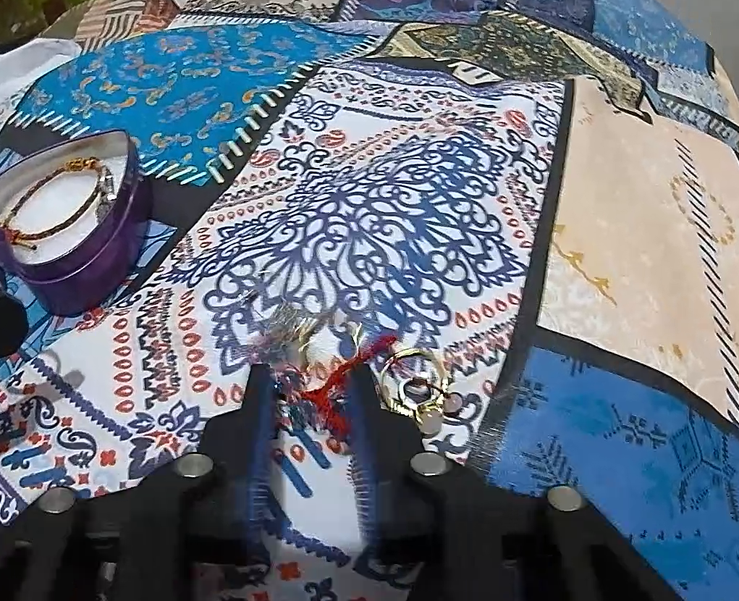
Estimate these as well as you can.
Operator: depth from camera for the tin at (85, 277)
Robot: 16.5 centimetres
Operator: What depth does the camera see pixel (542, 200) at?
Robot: 17.5 centimetres
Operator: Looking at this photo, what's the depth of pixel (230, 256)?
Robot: 15.0 centimetres
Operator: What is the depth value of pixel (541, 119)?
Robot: 20.3 centimetres
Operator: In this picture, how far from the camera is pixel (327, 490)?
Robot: 10.4 centimetres
